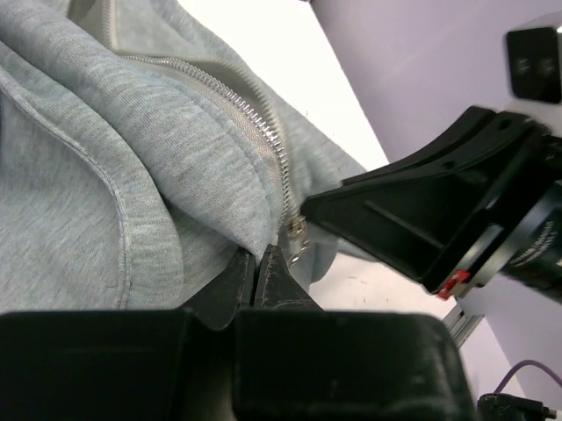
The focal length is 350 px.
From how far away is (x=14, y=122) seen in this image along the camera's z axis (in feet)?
0.42

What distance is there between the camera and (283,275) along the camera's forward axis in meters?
0.10

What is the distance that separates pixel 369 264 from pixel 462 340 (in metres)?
0.24

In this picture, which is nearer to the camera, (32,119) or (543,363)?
(32,119)

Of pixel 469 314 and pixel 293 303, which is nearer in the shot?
pixel 293 303

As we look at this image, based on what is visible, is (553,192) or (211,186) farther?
(553,192)

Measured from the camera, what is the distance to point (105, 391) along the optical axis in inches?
1.17

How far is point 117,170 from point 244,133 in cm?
4.9

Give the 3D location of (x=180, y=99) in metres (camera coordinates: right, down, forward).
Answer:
(-0.036, -0.043, 0.130)

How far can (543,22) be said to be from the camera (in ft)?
0.58

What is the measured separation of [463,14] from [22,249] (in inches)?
27.15

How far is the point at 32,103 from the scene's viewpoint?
123 millimetres

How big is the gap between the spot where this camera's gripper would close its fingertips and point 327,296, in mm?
317

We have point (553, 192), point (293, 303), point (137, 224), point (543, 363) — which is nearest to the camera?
point (293, 303)

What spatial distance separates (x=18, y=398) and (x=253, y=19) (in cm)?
63.1

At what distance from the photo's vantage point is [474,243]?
17.0 centimetres

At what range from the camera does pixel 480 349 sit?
2.014 ft

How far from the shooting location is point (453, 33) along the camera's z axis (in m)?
0.58

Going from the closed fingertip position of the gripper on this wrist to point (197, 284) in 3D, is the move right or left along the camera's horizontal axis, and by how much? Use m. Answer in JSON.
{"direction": "left", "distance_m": 0.027}

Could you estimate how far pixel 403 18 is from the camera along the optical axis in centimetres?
63.1

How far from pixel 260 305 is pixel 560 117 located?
0.20 metres

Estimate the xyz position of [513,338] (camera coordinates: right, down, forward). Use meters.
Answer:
(0.451, 0.237, 0.644)

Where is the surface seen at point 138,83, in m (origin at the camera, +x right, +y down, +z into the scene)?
(-0.051, -0.049, 0.129)

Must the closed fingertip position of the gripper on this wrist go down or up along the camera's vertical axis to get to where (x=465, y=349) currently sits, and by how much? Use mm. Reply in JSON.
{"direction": "down", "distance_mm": 216}

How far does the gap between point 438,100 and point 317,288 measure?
0.43m

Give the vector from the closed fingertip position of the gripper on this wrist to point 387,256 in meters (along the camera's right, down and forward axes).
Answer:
(0.068, 0.007, 0.040)

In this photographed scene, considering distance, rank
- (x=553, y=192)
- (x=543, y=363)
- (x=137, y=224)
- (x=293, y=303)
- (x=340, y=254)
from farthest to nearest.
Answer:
(x=543, y=363) > (x=340, y=254) > (x=553, y=192) > (x=137, y=224) > (x=293, y=303)
